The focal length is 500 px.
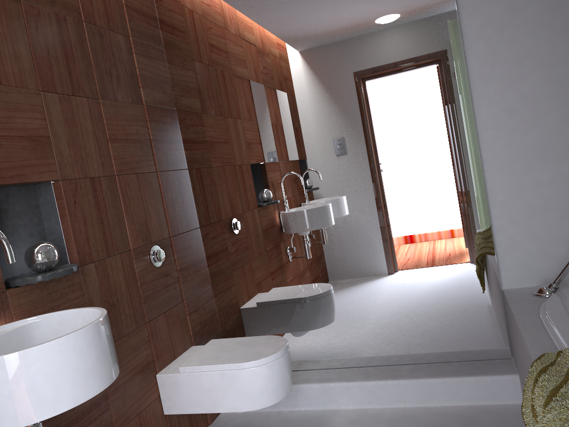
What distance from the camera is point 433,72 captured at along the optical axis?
222 cm

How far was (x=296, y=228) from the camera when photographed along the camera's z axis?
2504 millimetres

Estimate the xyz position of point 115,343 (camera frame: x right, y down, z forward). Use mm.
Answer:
(-650, 497, 1910)

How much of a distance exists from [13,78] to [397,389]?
78.6 inches

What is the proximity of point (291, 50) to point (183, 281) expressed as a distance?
1.24 metres

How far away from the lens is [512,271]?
225 cm

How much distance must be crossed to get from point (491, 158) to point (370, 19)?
834mm

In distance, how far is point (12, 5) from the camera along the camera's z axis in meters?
1.69

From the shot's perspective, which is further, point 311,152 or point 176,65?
point 176,65

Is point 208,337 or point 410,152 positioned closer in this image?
point 410,152

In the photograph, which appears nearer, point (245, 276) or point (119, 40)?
point (119, 40)

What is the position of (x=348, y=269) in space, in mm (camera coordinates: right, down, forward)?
(315, 276, 2450)

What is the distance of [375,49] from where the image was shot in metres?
2.28

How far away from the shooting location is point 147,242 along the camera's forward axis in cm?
220

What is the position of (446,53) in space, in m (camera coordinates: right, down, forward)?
(0.72, -0.71, 2.19)

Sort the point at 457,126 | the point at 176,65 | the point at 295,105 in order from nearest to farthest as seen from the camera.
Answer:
1. the point at 457,126
2. the point at 295,105
3. the point at 176,65

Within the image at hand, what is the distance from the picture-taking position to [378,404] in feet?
7.63

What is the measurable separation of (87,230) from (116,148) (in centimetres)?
41

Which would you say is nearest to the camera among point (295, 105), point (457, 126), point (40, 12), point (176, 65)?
point (40, 12)

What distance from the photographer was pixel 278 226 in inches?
99.7

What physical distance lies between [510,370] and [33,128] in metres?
2.14

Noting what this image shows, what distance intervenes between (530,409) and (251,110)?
1.77 metres

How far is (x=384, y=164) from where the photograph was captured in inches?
91.9
